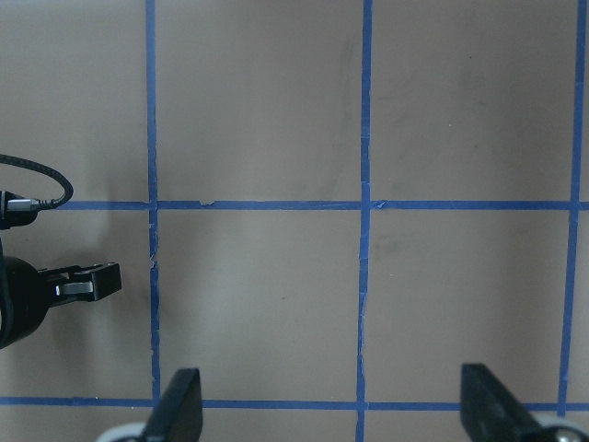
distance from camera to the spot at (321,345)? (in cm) About 50.1 centimetres.
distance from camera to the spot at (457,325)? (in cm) About 49.5 centimetres.
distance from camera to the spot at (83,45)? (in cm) About 47.6 centimetres.
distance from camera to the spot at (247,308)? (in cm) About 49.9 centimetres.
